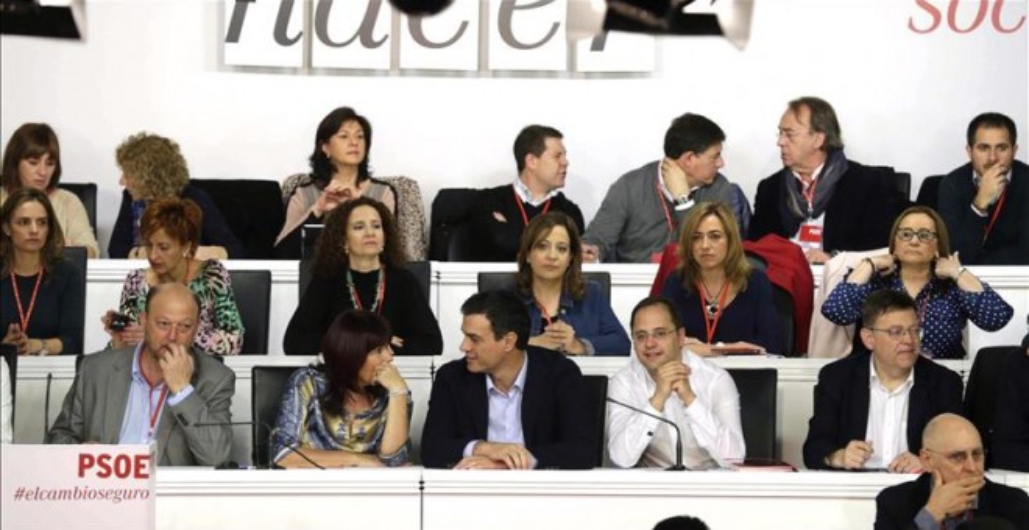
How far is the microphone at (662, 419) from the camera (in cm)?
1328.1
